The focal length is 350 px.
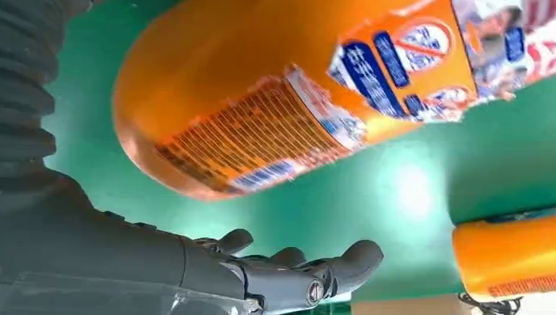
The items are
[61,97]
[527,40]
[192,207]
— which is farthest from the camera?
[192,207]

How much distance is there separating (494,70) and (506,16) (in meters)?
0.02

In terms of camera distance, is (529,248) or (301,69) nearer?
(301,69)

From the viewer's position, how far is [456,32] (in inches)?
3.60

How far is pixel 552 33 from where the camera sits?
0.297 ft

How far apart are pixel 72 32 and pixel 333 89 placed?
14.1cm

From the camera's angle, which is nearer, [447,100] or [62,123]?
[447,100]

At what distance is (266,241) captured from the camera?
42.0 cm

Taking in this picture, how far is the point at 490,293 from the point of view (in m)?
0.32

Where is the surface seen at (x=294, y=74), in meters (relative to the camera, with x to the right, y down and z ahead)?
(0.005, -0.025, 0.108)

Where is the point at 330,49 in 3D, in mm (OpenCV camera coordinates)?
(15, -31, 101)

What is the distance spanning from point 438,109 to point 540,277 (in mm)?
284

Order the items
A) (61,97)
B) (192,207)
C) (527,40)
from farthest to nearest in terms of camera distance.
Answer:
(192,207)
(61,97)
(527,40)

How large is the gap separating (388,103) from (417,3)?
3.1 centimetres

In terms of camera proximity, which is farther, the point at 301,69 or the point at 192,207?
the point at 192,207

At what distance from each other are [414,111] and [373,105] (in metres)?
0.01

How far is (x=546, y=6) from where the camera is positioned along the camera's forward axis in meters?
0.09

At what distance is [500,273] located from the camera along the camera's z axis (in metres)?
0.30

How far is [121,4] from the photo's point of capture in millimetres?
160

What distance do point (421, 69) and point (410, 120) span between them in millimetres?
21

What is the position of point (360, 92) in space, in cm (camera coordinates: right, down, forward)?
(2.6, -2.0, 10.8)

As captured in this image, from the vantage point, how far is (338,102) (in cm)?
11.1

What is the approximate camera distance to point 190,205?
344 millimetres
